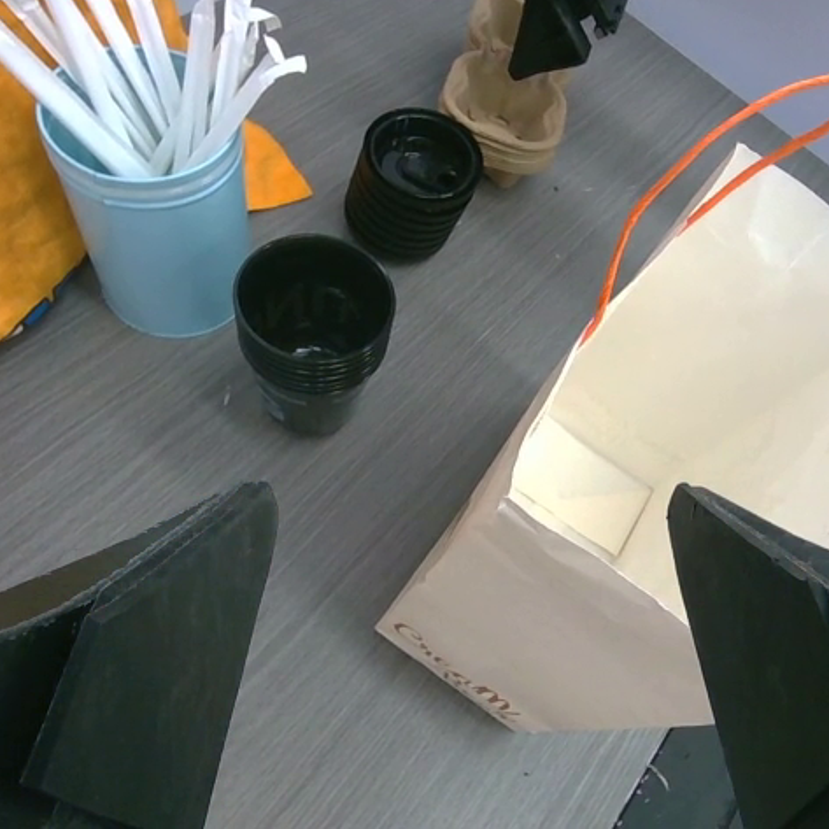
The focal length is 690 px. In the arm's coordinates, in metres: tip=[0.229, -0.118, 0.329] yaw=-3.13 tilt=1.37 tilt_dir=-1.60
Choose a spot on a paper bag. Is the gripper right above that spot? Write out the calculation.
Paper bag: at (747, 374)
Spot straight below the gripper: (362, 679)
Offset right in the image ≈ 0.190 m
Offset up in the image ≈ 0.147 m
Image right, in the arm's axes = (cos(yaw), sin(yaw)) = (cos(-3.13), sin(-3.13)) = (-1.000, -0.012)
Image up, in the arm's axes = (-sin(yaw), cos(yaw)) = (0.012, -1.000)
Move = offset right · image right + offset up · image up = 0.190 · (-1.000, -0.012) + 0.147 · (0.012, -1.000) = (-0.188, -0.149) m
Goal = tip + move = (0.229, -0.118) + (-0.188, -0.149) = (0.041, -0.267) m
Distance to move = √((-0.188)² + (-0.149)²) = 0.240 m
Lined up (within 0.02 m)? 0.240 ≥ 0.02, so no
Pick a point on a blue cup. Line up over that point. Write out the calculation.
Blue cup: at (165, 240)
Spot straight below the gripper: (362, 679)
Offset right in the image ≈ -0.141 m
Offset up in the image ≈ 0.227 m
Image right, in the arm's axes = (cos(yaw), sin(yaw)) = (cos(-3.13), sin(-3.13)) = (-1.000, -0.012)
Image up, in the arm's axes = (-sin(yaw), cos(yaw)) = (0.012, -1.000)
Move = offset right · image right + offset up · image up = -0.141 · (-1.000, -0.012) + 0.227 · (0.012, -1.000) = (0.144, -0.225) m
Goal = tip + move = (0.229, -0.118) + (0.144, -0.225) = (0.373, -0.343) m
Distance to move = √(0.144² + (-0.225)²) = 0.267 m
Lined up to begin with (within 0.02 m)? 0.267 ≥ 0.02, so no
